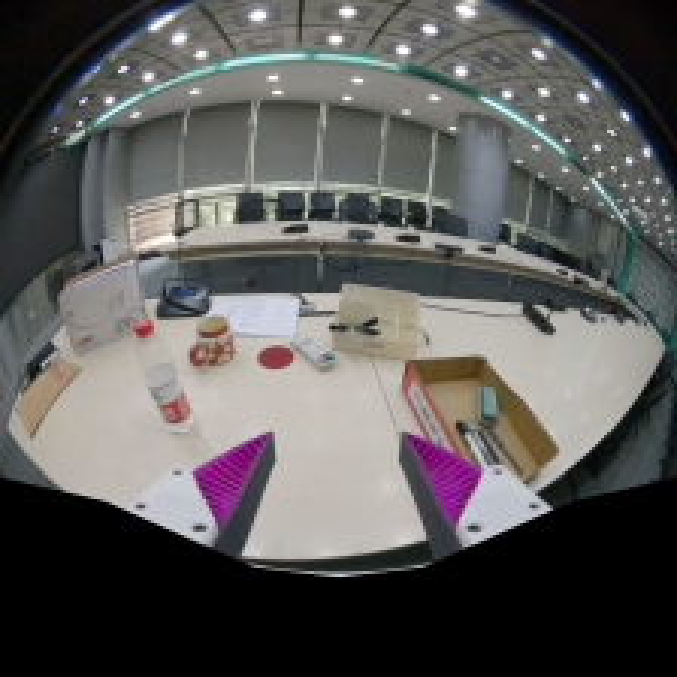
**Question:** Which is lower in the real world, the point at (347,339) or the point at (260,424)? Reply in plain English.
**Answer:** The point at (260,424) is lower.

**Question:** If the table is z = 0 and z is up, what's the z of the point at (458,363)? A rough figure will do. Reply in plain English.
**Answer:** It's 5 cm up.

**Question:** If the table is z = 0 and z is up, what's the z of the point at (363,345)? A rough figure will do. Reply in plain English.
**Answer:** Its height is 3 cm.

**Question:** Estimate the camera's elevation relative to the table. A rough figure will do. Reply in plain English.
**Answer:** The camera is at 40 cm.

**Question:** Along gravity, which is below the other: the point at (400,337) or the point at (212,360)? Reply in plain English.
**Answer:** The point at (212,360) is lower.

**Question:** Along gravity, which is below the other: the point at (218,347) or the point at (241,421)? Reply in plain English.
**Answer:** It's the point at (241,421).

